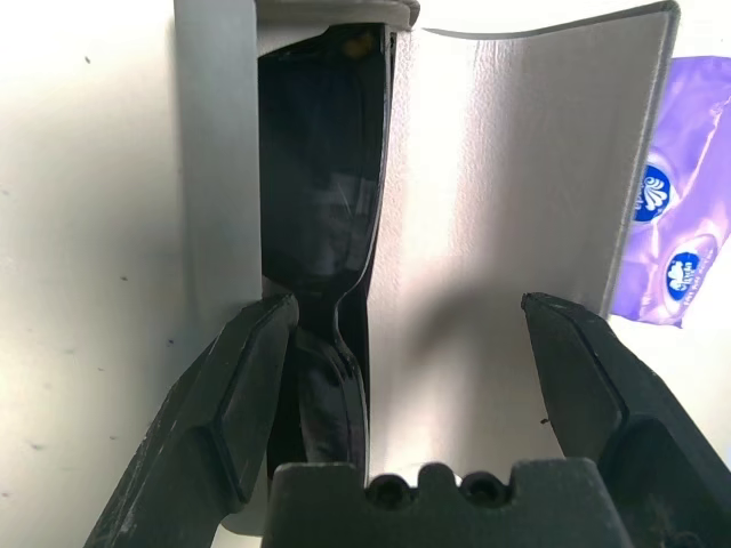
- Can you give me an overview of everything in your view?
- An open grey case with dark, glossy sunglasses inside lies on a pale, speckled surface. A shiny purple packet with blue and white logos is to the right of it. Your dark gripper fingers reach in from the bottom of the view.
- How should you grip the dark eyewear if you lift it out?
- Gently by the frame, avoiding the lenses.
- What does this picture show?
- It shows your gripper over an open grey case holding black sunglasses, with a purple packet off to the right.
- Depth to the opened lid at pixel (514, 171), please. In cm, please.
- 13.3 centimetres
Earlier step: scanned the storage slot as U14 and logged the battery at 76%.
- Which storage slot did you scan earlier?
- Slot U14
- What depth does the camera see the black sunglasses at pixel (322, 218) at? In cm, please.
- 12.6 centimetres
